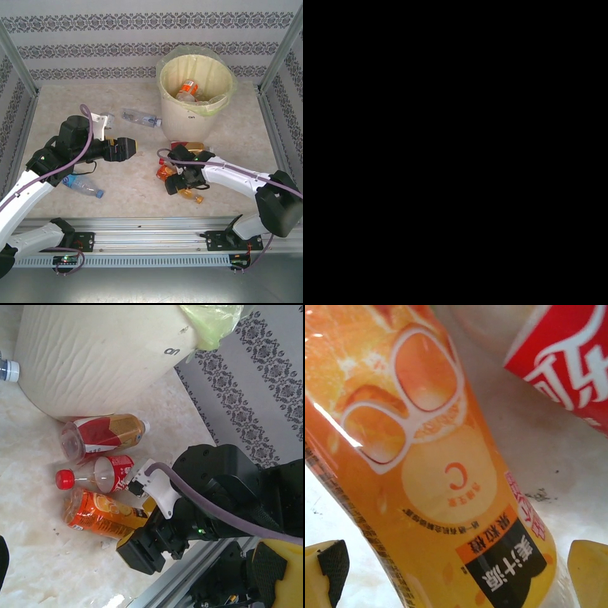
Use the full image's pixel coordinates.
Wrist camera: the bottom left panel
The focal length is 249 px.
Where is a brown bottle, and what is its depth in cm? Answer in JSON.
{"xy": [104, 434], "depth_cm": 41.2}
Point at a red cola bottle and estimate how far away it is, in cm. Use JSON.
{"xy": [101, 474], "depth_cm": 40.6}
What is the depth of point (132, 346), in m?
0.285
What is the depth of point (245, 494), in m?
0.215
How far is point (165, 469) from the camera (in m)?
0.258
